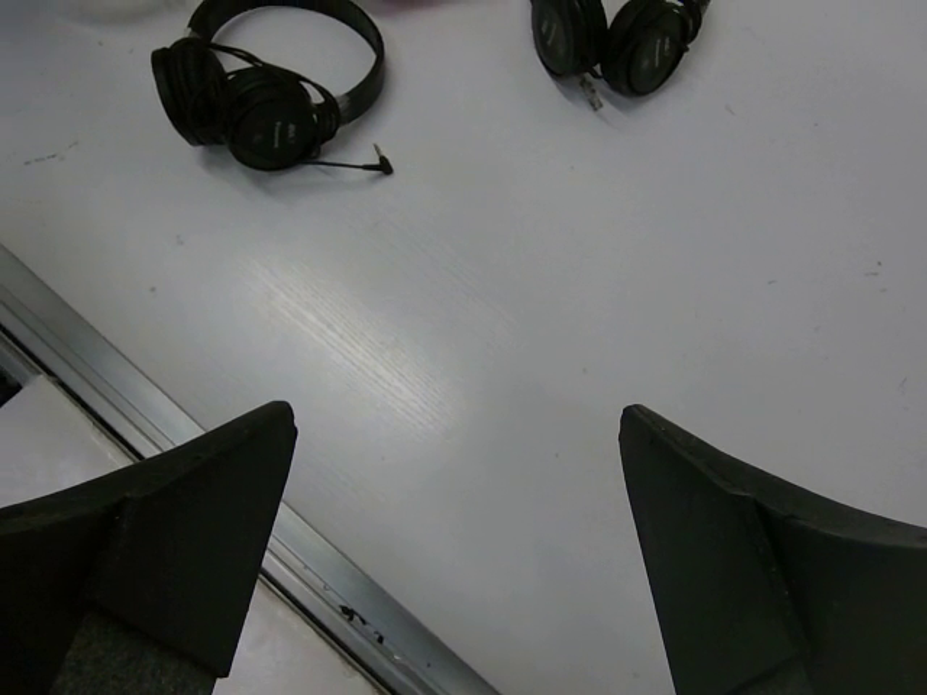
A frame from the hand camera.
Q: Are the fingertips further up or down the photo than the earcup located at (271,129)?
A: In the photo, the fingertips appear further down.
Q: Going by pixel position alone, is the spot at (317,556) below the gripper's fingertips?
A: Yes.
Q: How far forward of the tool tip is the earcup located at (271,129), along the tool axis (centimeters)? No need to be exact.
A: Roughly 28 cm ahead of the tips.
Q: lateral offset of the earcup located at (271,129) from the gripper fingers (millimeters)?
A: From here, 136 mm left.
